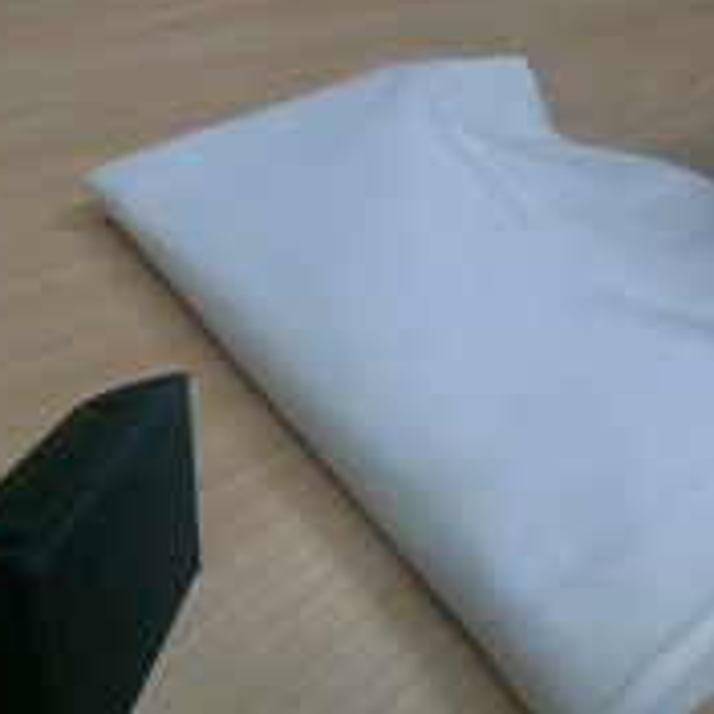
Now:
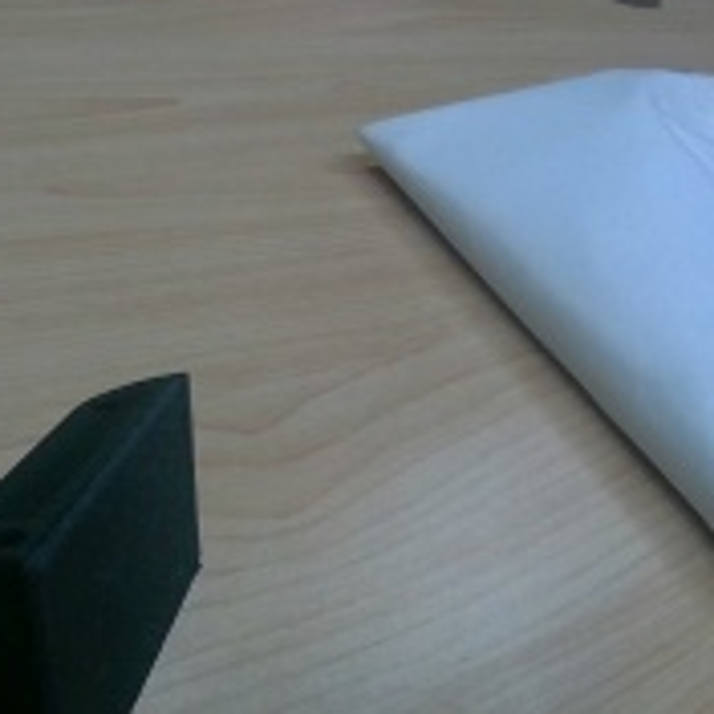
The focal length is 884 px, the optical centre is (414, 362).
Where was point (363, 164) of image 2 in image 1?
[95, 216]
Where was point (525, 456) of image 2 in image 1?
[271, 594]
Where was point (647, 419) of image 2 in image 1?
[411, 532]
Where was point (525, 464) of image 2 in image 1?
[270, 605]
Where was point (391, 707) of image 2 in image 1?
out of view
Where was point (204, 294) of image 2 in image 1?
out of view
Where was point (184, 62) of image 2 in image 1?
out of view
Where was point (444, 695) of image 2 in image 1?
out of view
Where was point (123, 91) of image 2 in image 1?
out of view
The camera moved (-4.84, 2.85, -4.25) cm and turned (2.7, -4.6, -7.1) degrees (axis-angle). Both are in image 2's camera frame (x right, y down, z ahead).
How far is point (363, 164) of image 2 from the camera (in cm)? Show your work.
In image 1: (95, 216)
Lens distortion: small
With the camera's turn undone = (95, 216) rotated by (-2.7, 4.6, 7.1) degrees = (192, 229)
Shift in x = 192 − 363 = -171 px
Pixels from centre = 192 − 414 = -222 px
Depth = (focal length × move right − pixels from centre × move ahead) ÷ shift = (884 × (-4.84) − (-222) × (-4.25)) ÷ (-171) = (-4278.56 − 943.5) ÷ (-171) = -5222.06 ÷ (-171) = 30.5 cm
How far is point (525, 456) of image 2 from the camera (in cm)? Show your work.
In image 1: (271, 594)
Lens distortion: small
With the camera's turn undone = (271, 594) rotated by (-2.7, 4.6, 7.1) degrees = (311, 621)
Shift in x = 311 − 525 = -214 px
Pixels from centre = 311 − 414 = -103 px
Depth = (focal length × move right − pixels from centre × move ahead) ÷ shift = (884 × (-4.84) − (-103) × (-4.25)) ÷ (-214) = (-4278.56 − 437.75) ÷ (-214) = -4716.31 ÷ (-214) = 22.0 cm
